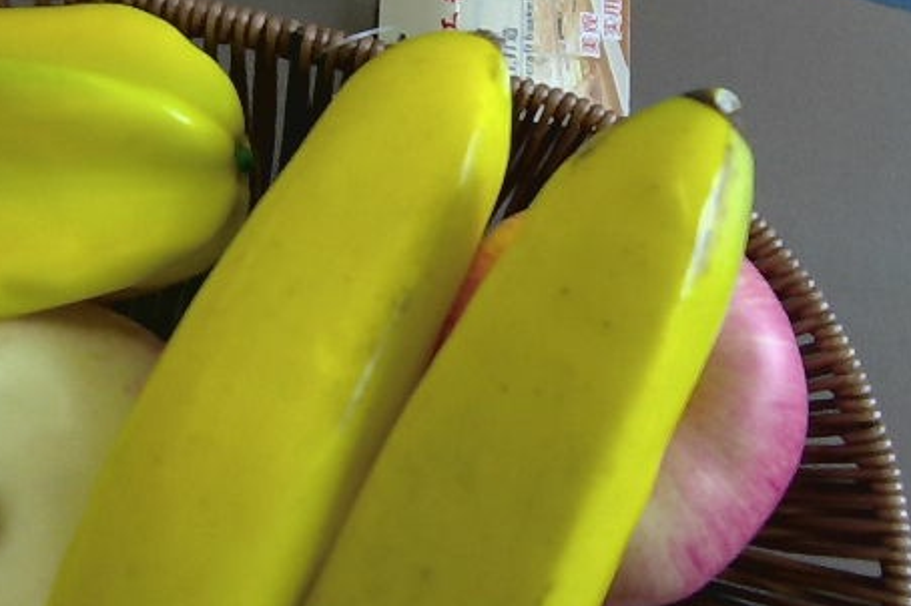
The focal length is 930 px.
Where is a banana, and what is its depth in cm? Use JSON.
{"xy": [464, 574], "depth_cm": 10.6}
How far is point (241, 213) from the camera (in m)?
0.19
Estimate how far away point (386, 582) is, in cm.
10.9
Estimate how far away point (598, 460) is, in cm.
10.9
